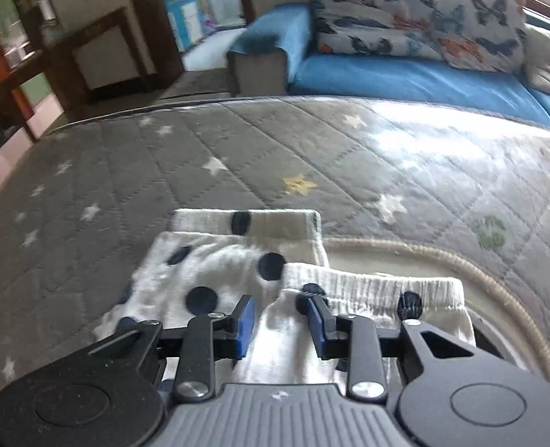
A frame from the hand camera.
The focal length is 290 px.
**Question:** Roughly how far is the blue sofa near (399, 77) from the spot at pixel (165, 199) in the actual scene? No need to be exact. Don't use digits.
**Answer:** One hundred ten centimetres

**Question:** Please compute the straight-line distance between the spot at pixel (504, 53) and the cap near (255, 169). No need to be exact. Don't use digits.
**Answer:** Cap not visible

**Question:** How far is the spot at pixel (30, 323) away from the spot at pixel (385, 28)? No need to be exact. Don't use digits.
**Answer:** One hundred sixty centimetres

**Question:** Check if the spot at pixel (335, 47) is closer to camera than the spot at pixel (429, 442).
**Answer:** Nope

